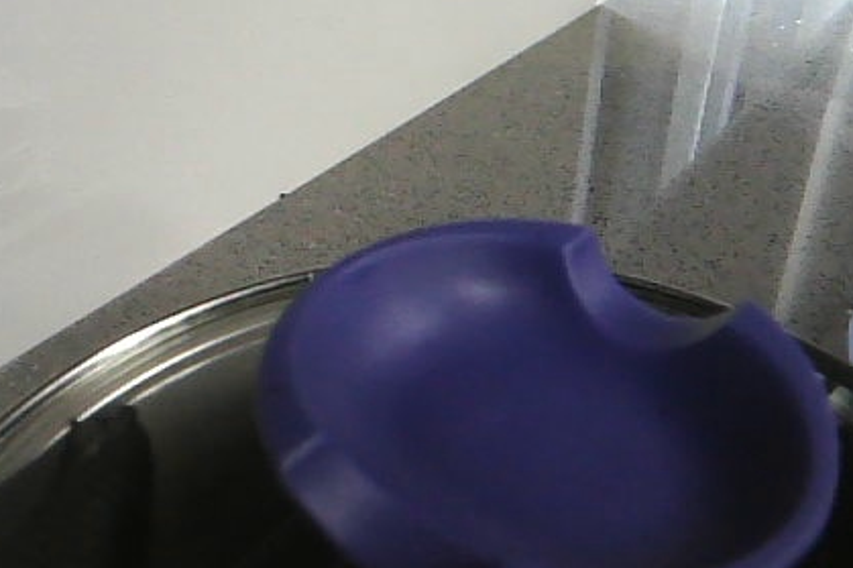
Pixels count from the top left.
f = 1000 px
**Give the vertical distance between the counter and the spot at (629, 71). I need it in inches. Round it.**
approx. 0 inches

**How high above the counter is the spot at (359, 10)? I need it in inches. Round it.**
approx. 3 inches

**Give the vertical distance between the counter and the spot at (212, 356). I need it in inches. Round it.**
approx. 6 inches

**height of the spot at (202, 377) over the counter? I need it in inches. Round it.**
approx. 6 inches

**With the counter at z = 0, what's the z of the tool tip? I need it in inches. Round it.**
approx. 7 inches

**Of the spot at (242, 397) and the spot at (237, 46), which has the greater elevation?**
the spot at (242, 397)

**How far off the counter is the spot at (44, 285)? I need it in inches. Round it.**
approx. 1 inch

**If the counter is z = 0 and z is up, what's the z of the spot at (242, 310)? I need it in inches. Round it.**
approx. 6 inches

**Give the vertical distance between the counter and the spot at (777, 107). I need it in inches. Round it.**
approx. 0 inches

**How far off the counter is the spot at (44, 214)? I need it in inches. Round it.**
approx. 2 inches

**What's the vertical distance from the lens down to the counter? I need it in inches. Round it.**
approx. 10 inches

